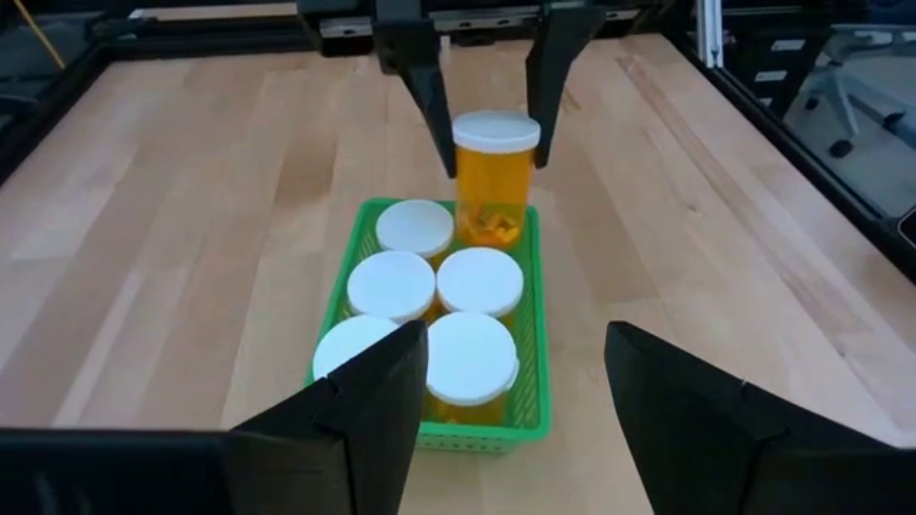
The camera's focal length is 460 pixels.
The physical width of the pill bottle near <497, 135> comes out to 3.9 cm.
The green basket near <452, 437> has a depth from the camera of 20.4 cm.
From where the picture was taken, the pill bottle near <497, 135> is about 23.1 cm away.
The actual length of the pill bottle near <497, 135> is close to 7.4 cm.
